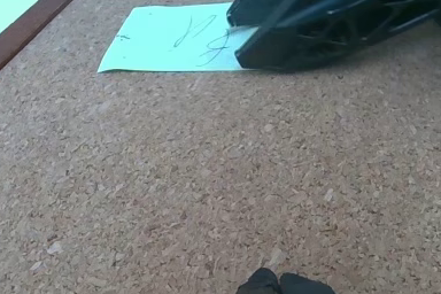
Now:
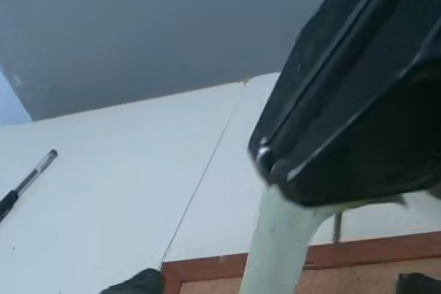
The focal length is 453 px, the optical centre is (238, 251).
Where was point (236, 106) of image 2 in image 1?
out of view
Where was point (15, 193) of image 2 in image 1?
out of view
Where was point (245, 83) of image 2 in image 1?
out of view
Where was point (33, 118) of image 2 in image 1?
out of view
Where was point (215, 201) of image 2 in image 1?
out of view
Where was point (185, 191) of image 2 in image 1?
out of view
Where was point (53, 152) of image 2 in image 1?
out of view
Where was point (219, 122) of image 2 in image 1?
out of view
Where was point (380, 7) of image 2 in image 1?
on the gripper
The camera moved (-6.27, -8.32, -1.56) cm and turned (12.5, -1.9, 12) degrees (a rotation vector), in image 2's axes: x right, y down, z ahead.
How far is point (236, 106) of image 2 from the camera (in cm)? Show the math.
Match in image 1: out of view, so can't triangulate
Estimated depth ≈ 47.7 cm
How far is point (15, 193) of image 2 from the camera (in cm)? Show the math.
Match in image 1: out of view, so can't triangulate
Estimated depth ≈ 46.8 cm
